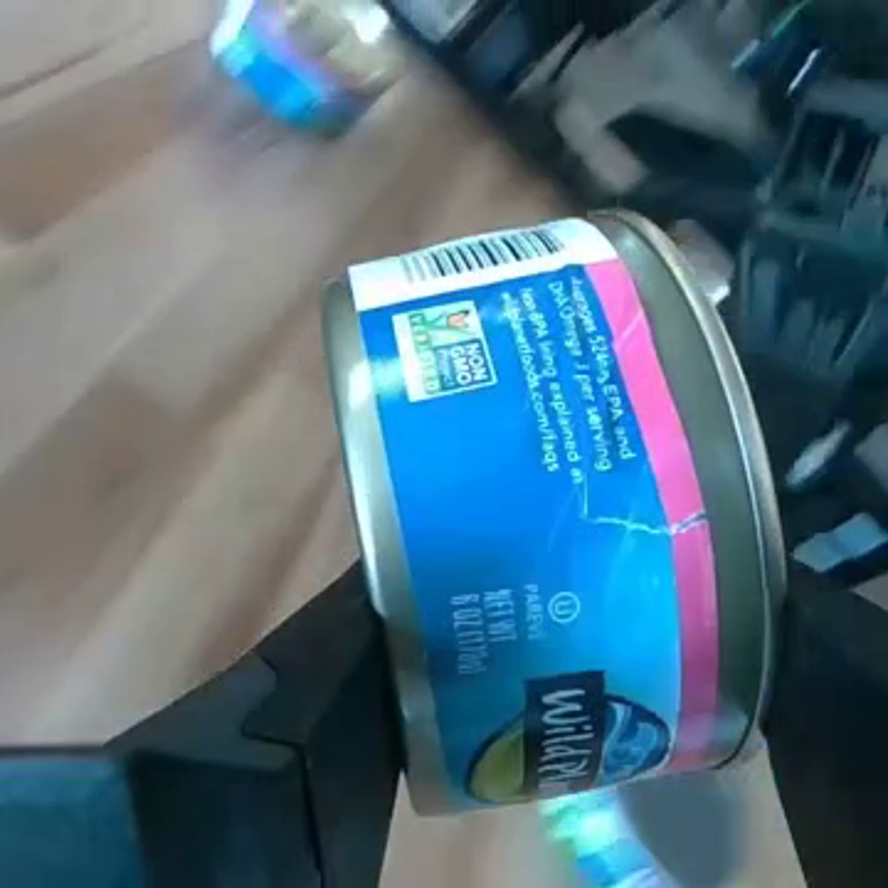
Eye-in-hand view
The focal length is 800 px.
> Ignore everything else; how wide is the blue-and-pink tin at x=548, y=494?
4.5 cm
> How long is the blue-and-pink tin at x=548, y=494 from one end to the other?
6.9 cm
